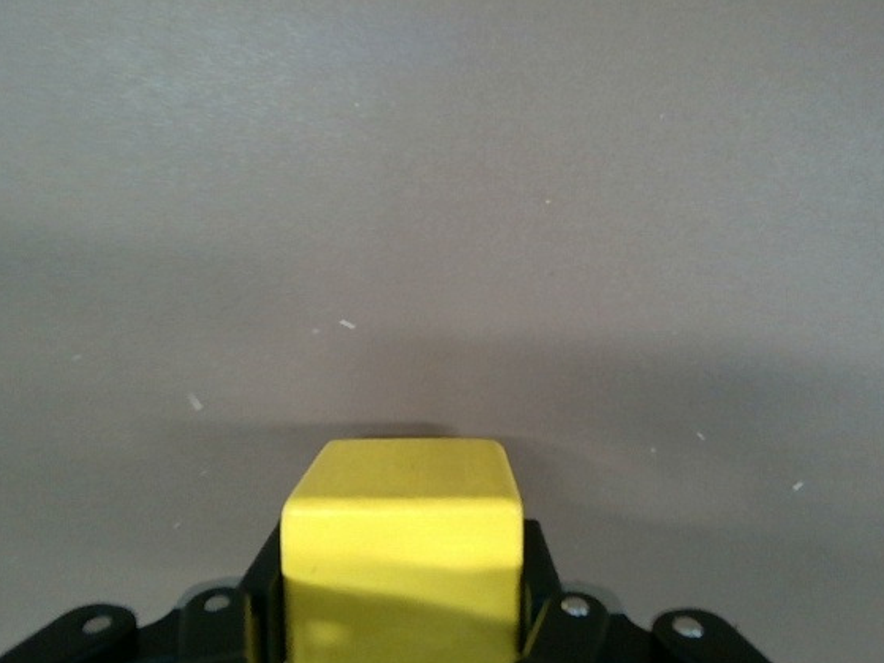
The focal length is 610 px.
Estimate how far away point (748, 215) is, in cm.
18.1
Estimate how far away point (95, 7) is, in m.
0.173
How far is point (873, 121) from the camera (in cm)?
17.7
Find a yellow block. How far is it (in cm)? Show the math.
Pixel: (404, 529)
Edge pixels: (283, 572), (519, 572)
Apparent size = 519 - 283 = 236 px
Physical size ≈ 4.9 cm
Depth = focal length × physical size / apparent size = 610 × 4.9 / 236 = 12.7 cm
